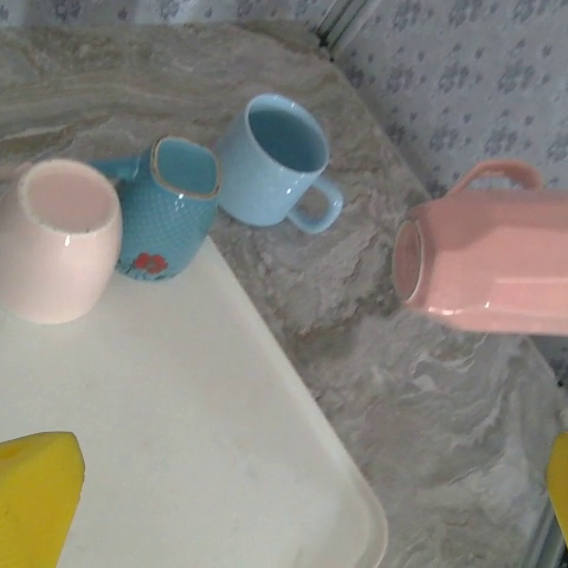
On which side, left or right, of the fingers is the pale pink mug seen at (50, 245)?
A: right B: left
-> B: left
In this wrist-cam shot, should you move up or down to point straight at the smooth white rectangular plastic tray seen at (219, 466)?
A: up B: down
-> B: down
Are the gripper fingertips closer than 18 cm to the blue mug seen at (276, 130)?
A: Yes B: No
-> B: No
